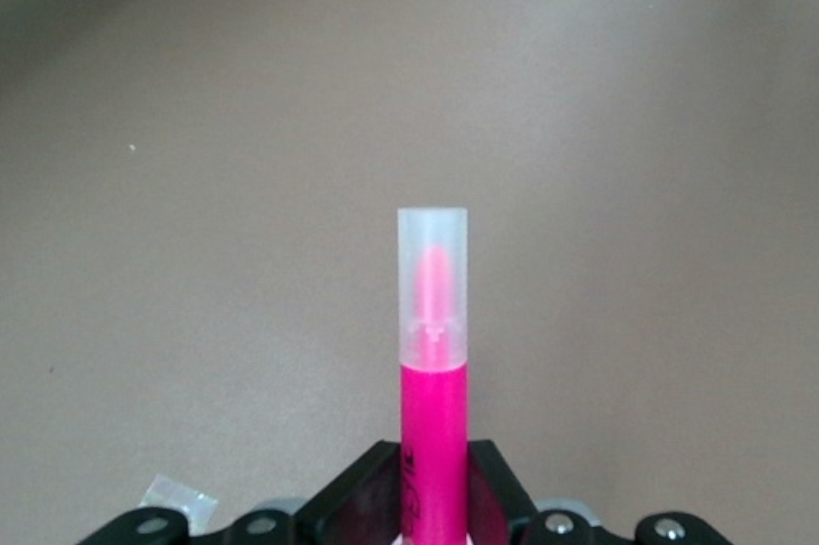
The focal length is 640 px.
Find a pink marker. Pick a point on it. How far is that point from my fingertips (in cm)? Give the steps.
Where the fingertips would meet: at (433, 472), depth ~ 16.4 cm
Pink marker: at (432, 232), depth ~ 14.0 cm
Forward = object depth - fingertip depth = 14.0 - 16.4 = -2.4 cm
Right of the fingertips ~ 0.1 cm
Down from the fingertips ~ -6.2 cm
Straight-line distance = sqrt(forward**2 + right**2 + down**2) = sqrt((-2.4)**2 + 0.1**2 + (-6.2)**2) = 6.6 cm
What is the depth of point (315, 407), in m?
0.303
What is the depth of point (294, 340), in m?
0.317
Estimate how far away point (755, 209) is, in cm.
42.5
